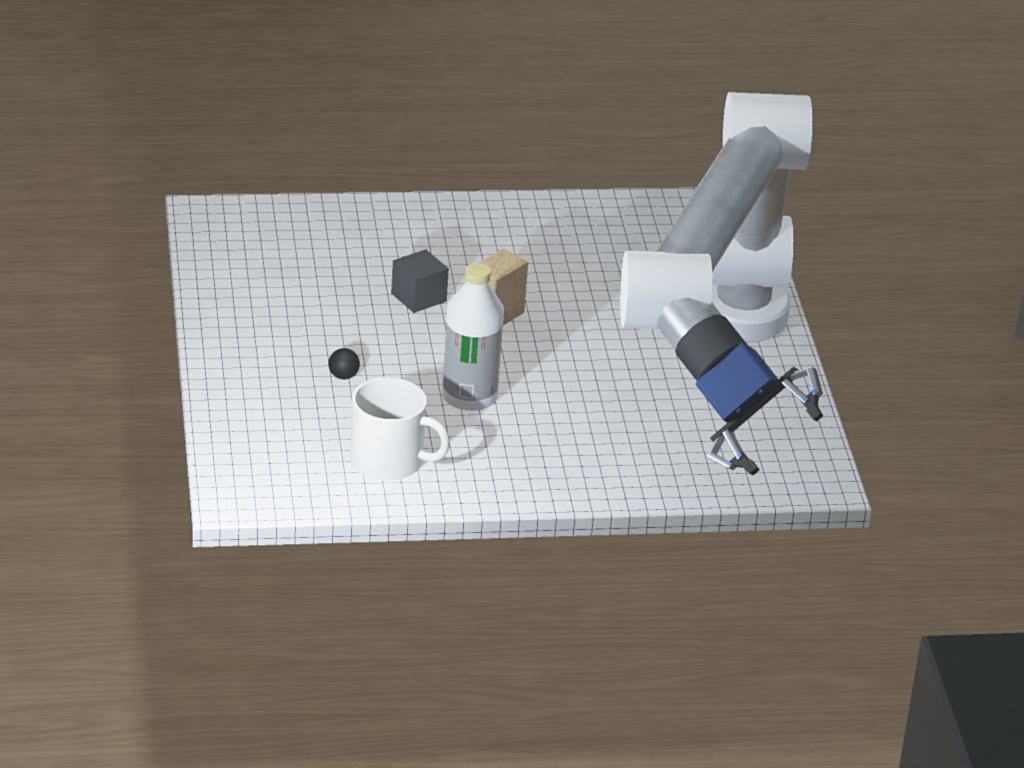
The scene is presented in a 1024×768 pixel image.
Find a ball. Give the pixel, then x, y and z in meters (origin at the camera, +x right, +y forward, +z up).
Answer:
(344,363), at (-0.207, 4.282, 0.025)

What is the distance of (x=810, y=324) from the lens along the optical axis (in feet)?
19.510

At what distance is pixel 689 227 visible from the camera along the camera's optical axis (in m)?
4.117

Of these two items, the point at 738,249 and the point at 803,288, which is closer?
the point at 738,249

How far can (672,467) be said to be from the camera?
4.203 m

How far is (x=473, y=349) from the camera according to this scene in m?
4.219

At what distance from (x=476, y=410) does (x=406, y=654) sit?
97.4 cm

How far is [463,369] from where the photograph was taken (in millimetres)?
4238

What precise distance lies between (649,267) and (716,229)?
11.9 centimetres

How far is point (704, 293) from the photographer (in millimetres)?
4049

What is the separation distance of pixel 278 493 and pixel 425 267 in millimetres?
455

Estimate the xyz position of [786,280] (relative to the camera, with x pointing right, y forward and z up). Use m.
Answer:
(0.348, 4.393, 0.131)

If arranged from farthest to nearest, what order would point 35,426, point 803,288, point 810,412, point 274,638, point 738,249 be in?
point 803,288 > point 35,426 > point 274,638 > point 738,249 > point 810,412

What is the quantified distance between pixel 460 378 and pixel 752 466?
432 mm

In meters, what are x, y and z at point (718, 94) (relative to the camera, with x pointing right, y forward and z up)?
(0.391, 6.558, 0.548)

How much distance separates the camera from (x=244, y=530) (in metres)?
4.060

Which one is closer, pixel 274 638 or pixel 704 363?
pixel 704 363

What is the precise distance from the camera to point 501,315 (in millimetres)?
4215

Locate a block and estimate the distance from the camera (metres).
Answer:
[419, 281], 4.413 metres
